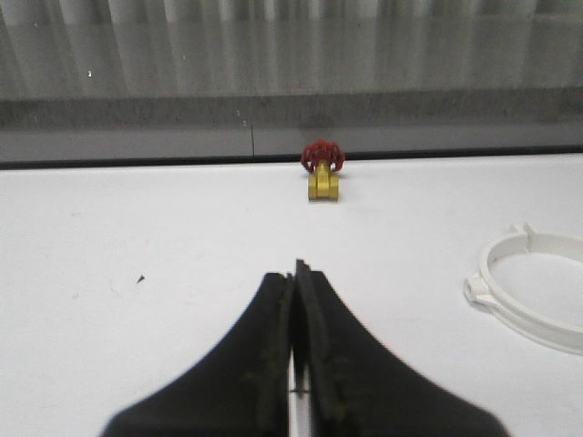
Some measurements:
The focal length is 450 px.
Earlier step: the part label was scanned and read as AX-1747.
Would you say the spot at 341,97 or the spot at 281,319 is farther from the camera?
That would be the spot at 341,97.
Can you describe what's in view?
A dark, pointed gripper reaches in from the bottom over a white surface with a few small dark marks. Near the far edge is a small gold-coloured piece with a red top, and a white ring-like object is partly cut off at the right. Behind the surface is a grey panelled background.
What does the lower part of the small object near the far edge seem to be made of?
It looks like a yellowish metal, probably brass.
Can you tell how far the spot at 512,324 is from the camera?
It's about 32.3 centimetres away.
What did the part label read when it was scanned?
AX-1747
Any idea how far the brass valve at 323,177 is from the spot at 131,231?
I get 20.8 centimetres.
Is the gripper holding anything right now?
No, the gripper doesn't appear to be holding anything.
